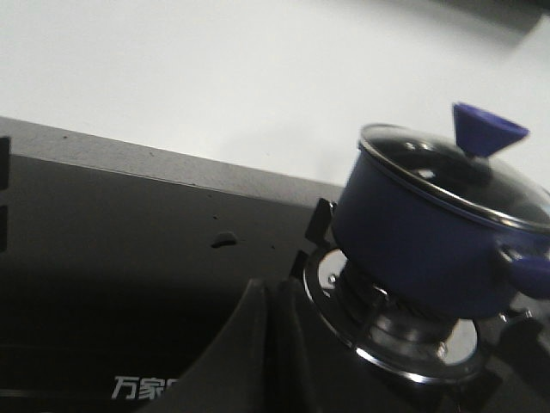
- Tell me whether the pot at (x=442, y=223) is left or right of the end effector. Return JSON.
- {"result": "right"}
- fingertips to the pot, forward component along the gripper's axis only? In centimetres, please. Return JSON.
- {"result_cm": 15.3}
